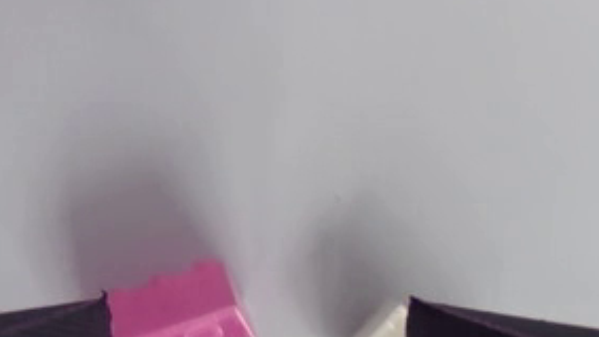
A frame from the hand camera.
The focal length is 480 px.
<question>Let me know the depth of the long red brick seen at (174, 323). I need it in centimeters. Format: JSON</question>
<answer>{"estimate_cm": 13.9}</answer>
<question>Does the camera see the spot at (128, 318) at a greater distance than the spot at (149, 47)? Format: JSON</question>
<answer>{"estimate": false}</answer>
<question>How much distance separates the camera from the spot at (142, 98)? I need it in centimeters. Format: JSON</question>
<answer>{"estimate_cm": 18.4}</answer>
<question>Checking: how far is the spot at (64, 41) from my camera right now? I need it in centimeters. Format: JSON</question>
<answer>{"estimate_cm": 18.5}</answer>
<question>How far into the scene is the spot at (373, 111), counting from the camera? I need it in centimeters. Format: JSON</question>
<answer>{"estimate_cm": 18.9}</answer>
